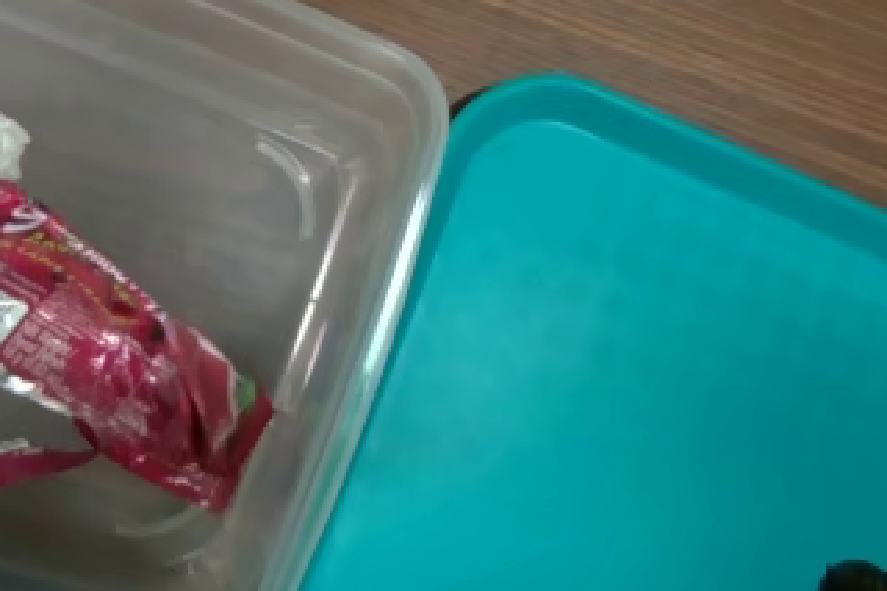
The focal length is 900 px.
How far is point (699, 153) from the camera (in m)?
0.35
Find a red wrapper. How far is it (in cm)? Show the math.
Location: (15, 289)
Endpoints: (52, 406), (134, 284)
Size in the image = sqrt((134 - 52)**2 + (406 - 284)**2) = 147 px
Physical size ~ 4.2 cm
Depth = focal length * physical size / size in the image = 900 * 4.2 / 147 = 25.7 cm
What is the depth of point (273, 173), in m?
0.33
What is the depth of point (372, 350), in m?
0.23
